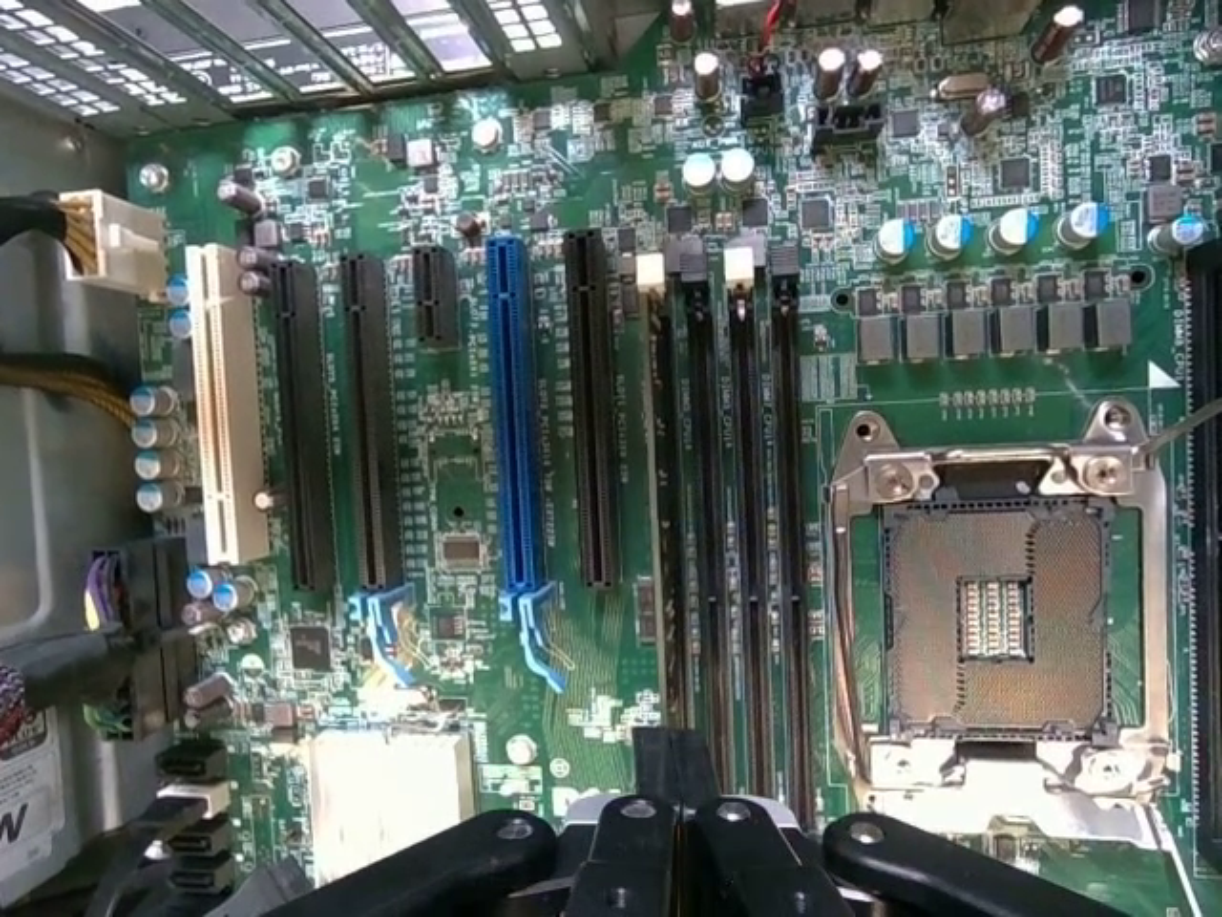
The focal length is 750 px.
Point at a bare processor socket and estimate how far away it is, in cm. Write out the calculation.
Pixel: (991, 604)
Edge pixels: (995, 445), (1004, 821)
Span in pixels = √((1004 − 995)² + (821 − 445)²) = 376 px
True span ≈ 8.9 cm
Distance from the camera = focal length × true span ÷ span in pixels = 750 × 8.9 ÷ 376 = 17.8 cm
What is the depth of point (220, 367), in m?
0.20
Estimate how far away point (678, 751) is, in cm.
12.6
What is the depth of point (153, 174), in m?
0.21
